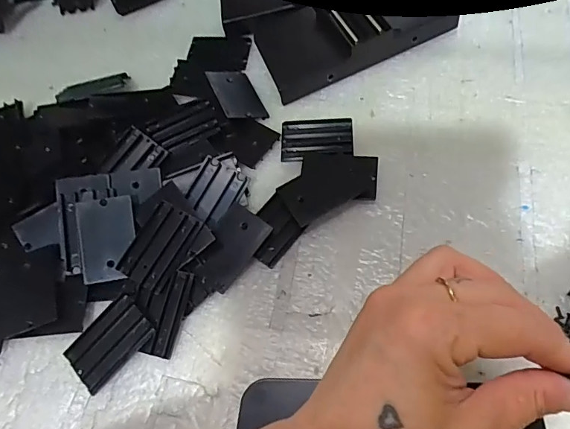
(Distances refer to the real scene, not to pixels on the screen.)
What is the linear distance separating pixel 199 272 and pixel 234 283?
23 millimetres

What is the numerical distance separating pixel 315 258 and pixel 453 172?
0.119 m

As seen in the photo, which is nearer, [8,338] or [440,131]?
[8,338]

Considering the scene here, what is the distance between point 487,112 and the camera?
13.19 inches

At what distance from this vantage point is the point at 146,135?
1.105ft

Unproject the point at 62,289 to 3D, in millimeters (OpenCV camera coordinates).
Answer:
(-146, 50, 295)

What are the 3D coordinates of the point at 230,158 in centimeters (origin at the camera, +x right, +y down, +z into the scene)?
(-3.9, -4.1, 32.5)

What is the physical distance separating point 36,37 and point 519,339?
46.5 cm

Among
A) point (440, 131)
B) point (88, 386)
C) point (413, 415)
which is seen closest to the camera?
point (413, 415)

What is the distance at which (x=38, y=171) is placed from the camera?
12.72 inches

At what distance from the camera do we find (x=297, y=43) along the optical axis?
0.367 metres

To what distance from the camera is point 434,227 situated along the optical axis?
29.7cm

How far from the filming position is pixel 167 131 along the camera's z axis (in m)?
0.342

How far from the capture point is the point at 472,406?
5.97 inches

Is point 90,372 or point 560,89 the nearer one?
point 90,372

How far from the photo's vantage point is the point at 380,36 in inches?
13.86

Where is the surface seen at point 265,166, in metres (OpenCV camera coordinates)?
(-0.015, -0.036, 0.334)

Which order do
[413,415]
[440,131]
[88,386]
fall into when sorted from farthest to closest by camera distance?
[440,131] > [88,386] > [413,415]

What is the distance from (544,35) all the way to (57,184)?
1.302 feet

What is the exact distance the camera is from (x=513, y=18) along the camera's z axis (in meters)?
0.377

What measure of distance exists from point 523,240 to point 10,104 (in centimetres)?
40.9

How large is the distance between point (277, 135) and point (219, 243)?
100mm
